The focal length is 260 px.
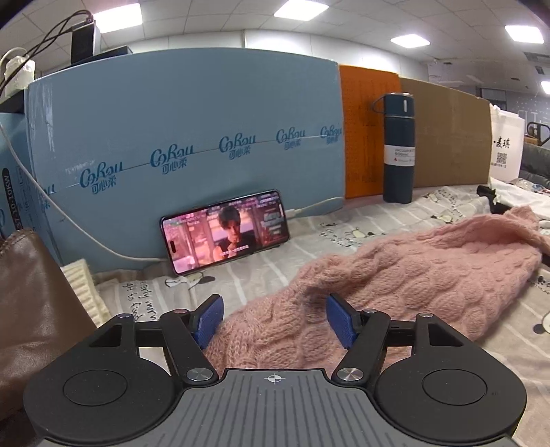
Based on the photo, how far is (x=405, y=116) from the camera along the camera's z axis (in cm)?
40.2

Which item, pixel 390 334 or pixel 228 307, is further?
pixel 228 307

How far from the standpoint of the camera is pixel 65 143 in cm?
19.0

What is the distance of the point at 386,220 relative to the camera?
0.385 meters

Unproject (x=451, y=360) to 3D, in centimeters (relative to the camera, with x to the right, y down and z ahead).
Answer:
(5.1, 3.6, 5.5)

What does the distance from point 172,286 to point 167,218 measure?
0.086 m

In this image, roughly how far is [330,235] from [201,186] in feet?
0.609

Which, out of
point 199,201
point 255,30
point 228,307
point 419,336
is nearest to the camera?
point 419,336

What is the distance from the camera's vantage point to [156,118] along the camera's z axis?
24.6cm

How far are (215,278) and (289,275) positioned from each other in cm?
7.6

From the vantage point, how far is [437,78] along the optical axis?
13.793 ft

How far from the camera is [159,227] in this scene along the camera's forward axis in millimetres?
284

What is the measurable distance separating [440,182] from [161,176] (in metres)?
0.662

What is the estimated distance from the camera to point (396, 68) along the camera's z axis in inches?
158.87

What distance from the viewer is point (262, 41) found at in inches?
124.57

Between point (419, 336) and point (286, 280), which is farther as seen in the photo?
point (286, 280)

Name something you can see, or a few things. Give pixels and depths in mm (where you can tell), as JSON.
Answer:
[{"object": "pink cable-knit sweater", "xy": [413, 275]}, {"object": "phone", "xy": [225, 234], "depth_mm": 313}, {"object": "blue carton", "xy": [186, 138], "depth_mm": 274}, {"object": "dark teal flask", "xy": [399, 148], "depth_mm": 432}]

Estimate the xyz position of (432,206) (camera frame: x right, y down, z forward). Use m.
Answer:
(0.303, -0.060, 0.430)
